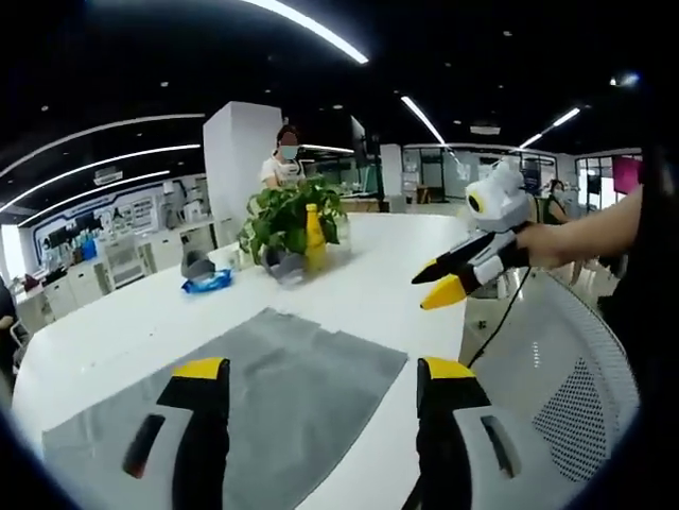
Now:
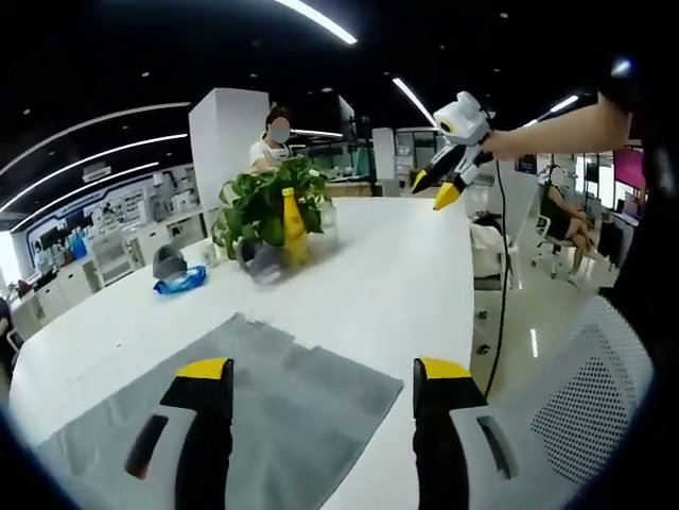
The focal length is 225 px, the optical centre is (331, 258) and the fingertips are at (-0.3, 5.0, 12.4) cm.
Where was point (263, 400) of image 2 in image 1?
[295, 371]
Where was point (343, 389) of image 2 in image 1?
[360, 360]
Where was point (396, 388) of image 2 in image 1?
[402, 359]
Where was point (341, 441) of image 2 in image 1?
[361, 397]
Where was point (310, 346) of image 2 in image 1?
[333, 331]
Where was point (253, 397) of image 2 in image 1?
[287, 370]
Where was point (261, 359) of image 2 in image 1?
[292, 341]
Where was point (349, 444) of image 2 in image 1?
[368, 399]
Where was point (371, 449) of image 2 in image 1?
[384, 407]
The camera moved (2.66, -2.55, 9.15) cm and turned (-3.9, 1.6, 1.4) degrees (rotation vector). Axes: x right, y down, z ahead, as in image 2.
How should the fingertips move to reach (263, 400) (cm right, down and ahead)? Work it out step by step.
Same point in image 1: (295, 371)
Lens distortion: too large to triangulate
Depth ≈ 23.5 cm
Right of the camera ≈ -8.6 cm
Down from the camera ≈ 17.9 cm
Offset = (right, down, depth) - fingertips = (-8.6, 17.9, 23.5) - (-0.3, 5.0, 12.4) = (-8.3, 12.9, 11.1) cm
If I closed now, would that point be between the fingertips? no
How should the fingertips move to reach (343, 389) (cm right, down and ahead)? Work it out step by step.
Same point in image 1: (360, 360)
Lens distortion: too large to triangulate
Depth ≈ 24.8 cm
Right of the camera ≈ 1.5 cm
Down from the camera ≈ 16.4 cm
Offset = (right, down, depth) - fingertips = (1.5, 16.4, 24.8) - (-0.3, 5.0, 12.4) = (1.8, 11.4, 12.4) cm
If I closed now, would that point be between the fingertips? no
